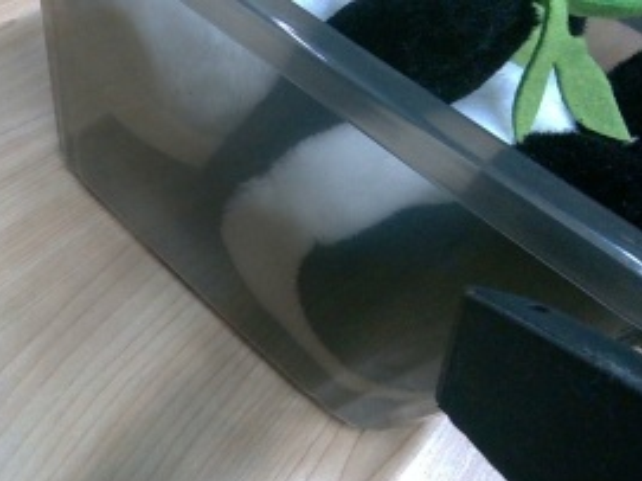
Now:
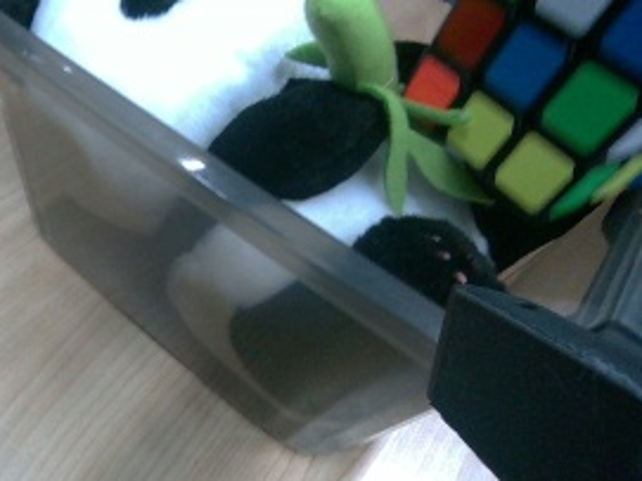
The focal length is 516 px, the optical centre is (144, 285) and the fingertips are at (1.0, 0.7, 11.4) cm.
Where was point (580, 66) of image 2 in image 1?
out of view
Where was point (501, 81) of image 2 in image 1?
out of view
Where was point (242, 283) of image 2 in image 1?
[334, 208]
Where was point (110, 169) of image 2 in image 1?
[175, 67]
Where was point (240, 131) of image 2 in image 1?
[357, 15]
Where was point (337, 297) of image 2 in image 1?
[495, 213]
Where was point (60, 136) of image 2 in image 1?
[116, 27]
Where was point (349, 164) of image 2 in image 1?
[477, 73]
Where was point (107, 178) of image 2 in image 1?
[170, 81]
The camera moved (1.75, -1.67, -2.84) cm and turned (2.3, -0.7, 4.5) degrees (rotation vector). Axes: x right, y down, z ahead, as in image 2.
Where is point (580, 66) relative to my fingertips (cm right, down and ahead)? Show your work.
Match in image 1: out of view, so can't triangulate
Estimated depth ≈ 12.7 cm
Right of the camera = (x - centre x) * depth / focal length = (580 - 144) * 12.7 / 516 = 10.7 cm
Down from the camera = (y - centre y) * depth / focal length = (66 - 285) * 12.7 / 516 = -5.4 cm
Offset = (right, down, depth) - fingertips = (10.7, -5.4, 12.7) - (1.0, 0.7, 11.4) = (9.7, -6.1, 1.3) cm
Would the fingertips close on that exact spot? no
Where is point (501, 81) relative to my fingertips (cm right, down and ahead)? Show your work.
Match in image 1: out of view, so can't triangulate
Estimated depth ≈ 14.0 cm
Right of the camera = (x - centre x) * depth / focal length = (501 - 144) * 14.0 / 516 = 9.7 cm
Down from the camera = (y - centre y) * depth / focal length = (81 - 285) * 14.0 / 516 = -5.5 cm
Offset = (right, down, depth) - fingertips = (9.7, -5.5, 14.0) - (1.0, 0.7, 11.4) = (8.7, -6.2, 2.6) cm
Would the fingertips close on that exact spot? no
